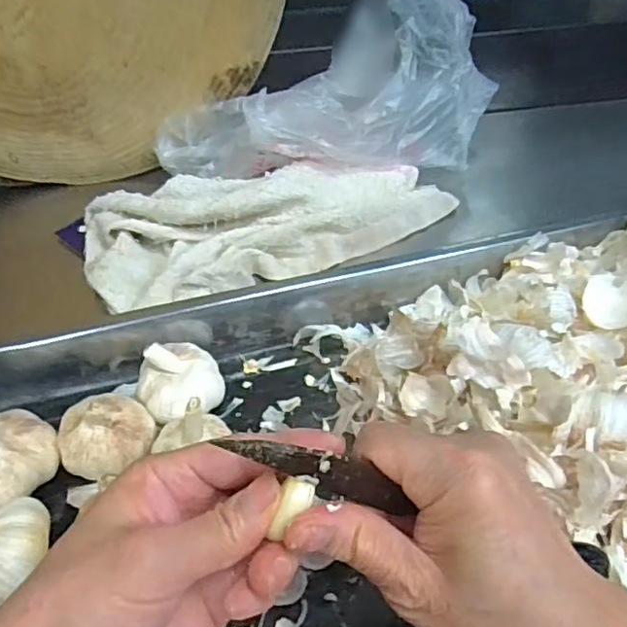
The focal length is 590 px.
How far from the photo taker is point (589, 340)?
1.328 feet

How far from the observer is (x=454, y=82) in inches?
21.16

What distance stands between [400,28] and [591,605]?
47.0 cm

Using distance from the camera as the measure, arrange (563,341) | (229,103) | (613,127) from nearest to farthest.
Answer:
1. (563,341)
2. (229,103)
3. (613,127)

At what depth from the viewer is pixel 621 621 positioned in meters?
0.20

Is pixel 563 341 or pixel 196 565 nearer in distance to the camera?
pixel 196 565

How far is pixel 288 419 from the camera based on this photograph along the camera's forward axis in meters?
0.42

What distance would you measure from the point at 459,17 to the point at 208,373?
41.0 centimetres

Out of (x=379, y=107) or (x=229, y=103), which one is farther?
(x=229, y=103)

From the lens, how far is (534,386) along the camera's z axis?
0.39 meters

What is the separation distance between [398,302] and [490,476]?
0.911 ft

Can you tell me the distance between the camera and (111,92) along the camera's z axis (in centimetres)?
56.9

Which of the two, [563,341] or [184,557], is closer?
[184,557]

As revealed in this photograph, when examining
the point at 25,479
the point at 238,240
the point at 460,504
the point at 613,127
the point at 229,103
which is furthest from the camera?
the point at 613,127

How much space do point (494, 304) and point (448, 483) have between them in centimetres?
26.2

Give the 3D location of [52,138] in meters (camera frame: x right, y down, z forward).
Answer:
(-0.265, -0.177, 0.592)

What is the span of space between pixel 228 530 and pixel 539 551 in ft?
0.35

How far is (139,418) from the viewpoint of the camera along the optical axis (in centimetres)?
37.9

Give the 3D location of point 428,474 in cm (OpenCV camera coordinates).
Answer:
(4.0, 5.7, 21.1)

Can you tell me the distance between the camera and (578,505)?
13.42 inches

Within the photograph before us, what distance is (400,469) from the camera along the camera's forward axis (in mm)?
218

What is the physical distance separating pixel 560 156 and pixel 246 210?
611mm

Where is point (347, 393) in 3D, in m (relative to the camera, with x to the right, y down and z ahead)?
(0.024, 0.057, 0.430)
